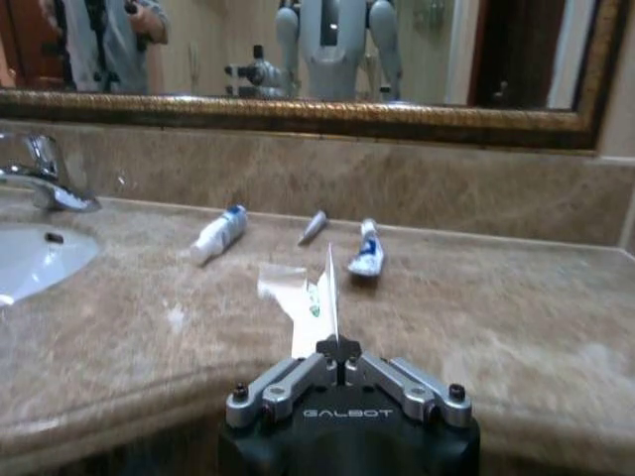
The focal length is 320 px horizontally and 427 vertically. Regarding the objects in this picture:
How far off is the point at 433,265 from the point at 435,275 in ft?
0.090

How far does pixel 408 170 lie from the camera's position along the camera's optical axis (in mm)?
618

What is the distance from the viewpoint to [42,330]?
36.0 centimetres

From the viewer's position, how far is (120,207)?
703 mm

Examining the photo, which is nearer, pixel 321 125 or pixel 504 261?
pixel 504 261

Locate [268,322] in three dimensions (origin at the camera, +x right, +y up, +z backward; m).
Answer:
(-0.062, -0.070, -0.386)

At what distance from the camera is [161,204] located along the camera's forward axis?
725 mm

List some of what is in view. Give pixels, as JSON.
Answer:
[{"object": "flat white packet", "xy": [328, 292]}]

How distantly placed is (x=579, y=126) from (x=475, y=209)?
7.41 inches

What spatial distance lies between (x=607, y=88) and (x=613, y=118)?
4.5 centimetres

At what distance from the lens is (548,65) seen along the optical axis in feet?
1.870

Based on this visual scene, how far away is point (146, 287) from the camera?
0.443 meters

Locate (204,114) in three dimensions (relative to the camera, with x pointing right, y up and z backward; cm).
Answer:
(-23.6, 20.0, -65.5)

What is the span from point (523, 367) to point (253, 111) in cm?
54.1

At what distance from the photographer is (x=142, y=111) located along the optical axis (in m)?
0.677

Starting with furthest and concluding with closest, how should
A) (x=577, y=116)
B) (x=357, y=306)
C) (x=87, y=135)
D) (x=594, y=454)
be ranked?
(x=87, y=135) > (x=577, y=116) > (x=357, y=306) > (x=594, y=454)

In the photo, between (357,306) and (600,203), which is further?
(600,203)

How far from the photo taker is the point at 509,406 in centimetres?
29.0
